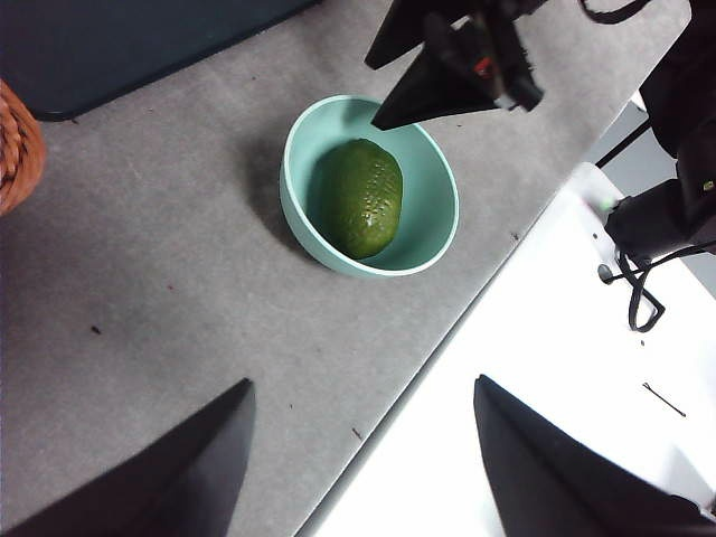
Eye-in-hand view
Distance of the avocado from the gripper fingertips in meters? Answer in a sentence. Distance from the claw tips to the avocado is estimated at 0.20m.
